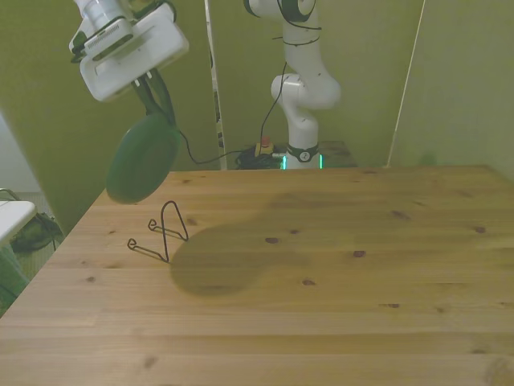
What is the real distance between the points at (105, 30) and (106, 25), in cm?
1.5
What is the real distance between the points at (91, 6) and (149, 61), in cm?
11.6
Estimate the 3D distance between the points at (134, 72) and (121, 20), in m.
0.08
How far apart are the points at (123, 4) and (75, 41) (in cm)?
10.4
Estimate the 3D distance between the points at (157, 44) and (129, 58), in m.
0.06
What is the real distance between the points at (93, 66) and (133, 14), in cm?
11.6
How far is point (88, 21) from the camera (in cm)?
51.7
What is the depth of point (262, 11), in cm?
83.9
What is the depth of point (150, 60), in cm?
54.1
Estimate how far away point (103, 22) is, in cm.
51.1
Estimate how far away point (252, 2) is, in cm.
84.2
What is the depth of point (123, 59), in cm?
54.6
